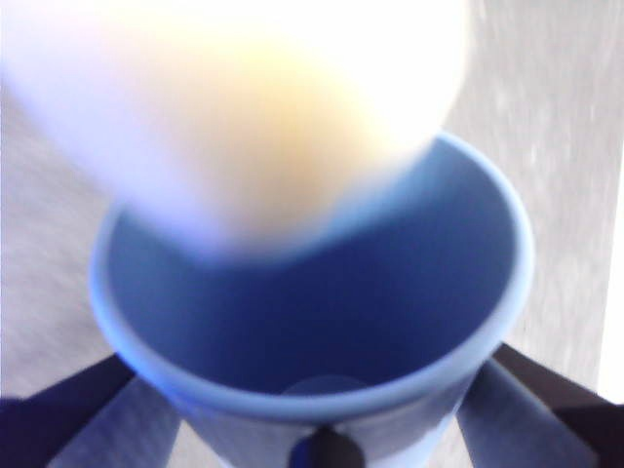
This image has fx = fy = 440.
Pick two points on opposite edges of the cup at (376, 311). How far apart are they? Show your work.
Real size: about 6.2 cm
Edge pixels: (134, 367), (530, 277)
Size in pixels = sqrt((530 - 134)^2 + (367 - 277)^2) = 406 px
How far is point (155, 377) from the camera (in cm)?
6.2
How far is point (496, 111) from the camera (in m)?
0.36
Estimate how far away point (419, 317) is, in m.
0.12
